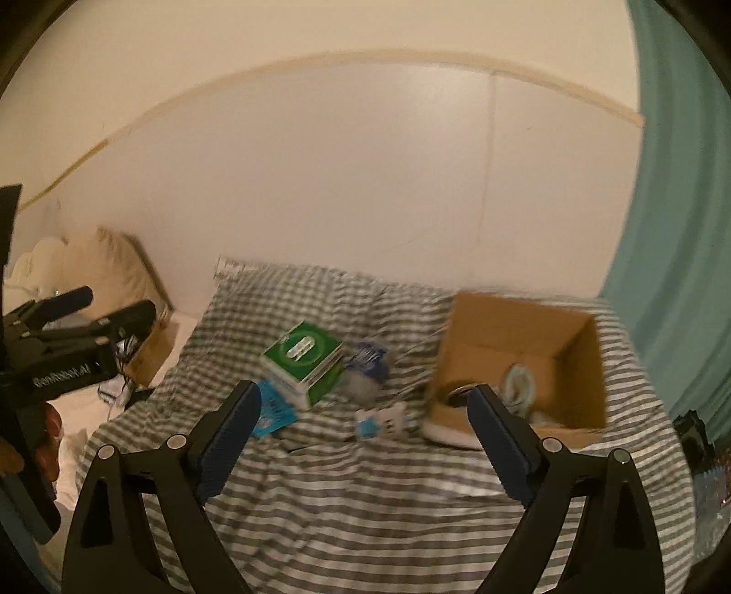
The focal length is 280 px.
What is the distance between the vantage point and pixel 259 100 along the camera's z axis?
1.259 feet

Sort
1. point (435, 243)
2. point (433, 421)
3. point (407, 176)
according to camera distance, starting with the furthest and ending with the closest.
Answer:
point (435, 243), point (407, 176), point (433, 421)

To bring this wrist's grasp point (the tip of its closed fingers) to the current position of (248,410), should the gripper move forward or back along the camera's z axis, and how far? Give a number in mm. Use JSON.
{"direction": "back", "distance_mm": 37}

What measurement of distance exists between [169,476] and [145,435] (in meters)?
0.344

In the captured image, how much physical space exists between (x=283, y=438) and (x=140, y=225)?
72.9 centimetres

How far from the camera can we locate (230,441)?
0.075 meters

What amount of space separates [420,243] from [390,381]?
25.5 centimetres

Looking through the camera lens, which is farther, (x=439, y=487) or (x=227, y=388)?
(x=227, y=388)

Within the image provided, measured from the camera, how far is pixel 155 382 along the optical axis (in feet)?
1.845

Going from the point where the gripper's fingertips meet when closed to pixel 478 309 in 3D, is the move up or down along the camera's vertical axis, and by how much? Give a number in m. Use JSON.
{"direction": "up", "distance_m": 0.032}

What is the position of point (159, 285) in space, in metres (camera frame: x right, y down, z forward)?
(-0.667, -0.065, 0.730)

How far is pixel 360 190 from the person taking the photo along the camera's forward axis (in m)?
0.469

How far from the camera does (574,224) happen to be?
0.410m

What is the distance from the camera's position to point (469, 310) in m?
0.383

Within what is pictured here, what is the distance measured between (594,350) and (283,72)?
0.645m

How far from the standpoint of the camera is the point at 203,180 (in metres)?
0.498

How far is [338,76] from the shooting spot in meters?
0.346

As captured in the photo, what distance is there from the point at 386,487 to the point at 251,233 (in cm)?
53.6

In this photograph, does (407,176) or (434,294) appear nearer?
(407,176)

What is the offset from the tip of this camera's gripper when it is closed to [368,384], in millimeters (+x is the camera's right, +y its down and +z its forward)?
(2, 72, 251)

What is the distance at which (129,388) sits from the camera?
0.504 metres

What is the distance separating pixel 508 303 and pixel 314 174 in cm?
38.7

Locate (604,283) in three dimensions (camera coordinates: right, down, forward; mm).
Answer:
(523, -50, 458)

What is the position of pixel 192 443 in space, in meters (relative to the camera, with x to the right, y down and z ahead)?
(-0.051, 0.040, 0.064)

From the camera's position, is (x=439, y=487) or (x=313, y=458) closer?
(x=439, y=487)

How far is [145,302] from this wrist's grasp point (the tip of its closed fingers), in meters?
0.152

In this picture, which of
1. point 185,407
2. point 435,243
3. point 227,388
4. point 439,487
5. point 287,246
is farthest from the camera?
point 287,246
